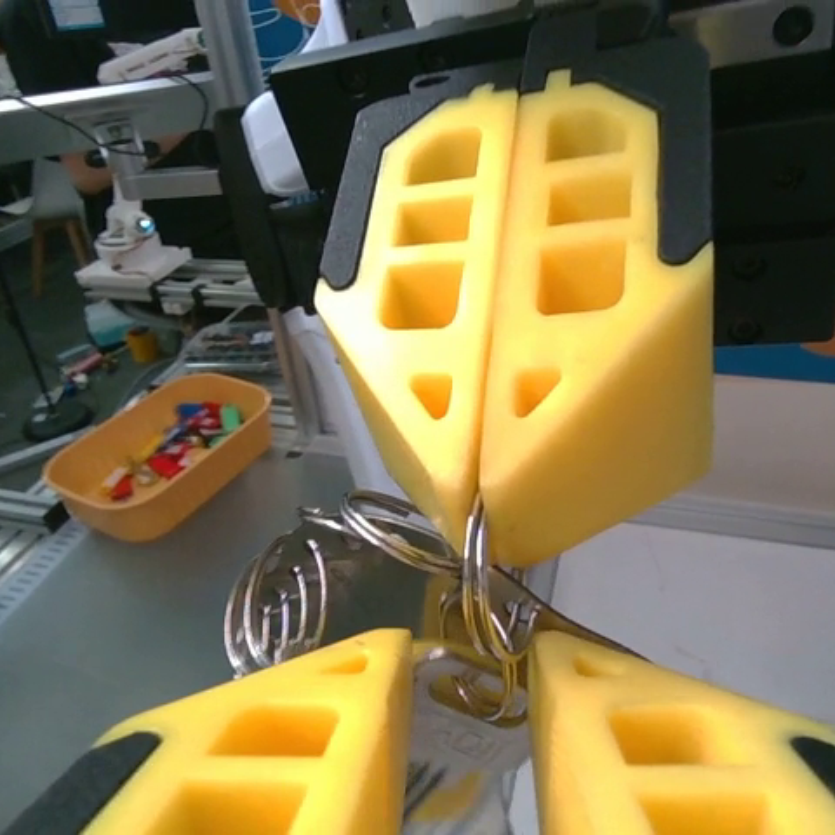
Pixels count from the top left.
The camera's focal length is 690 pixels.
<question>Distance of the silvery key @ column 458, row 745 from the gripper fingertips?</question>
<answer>Close to 13 millimeters.</answer>
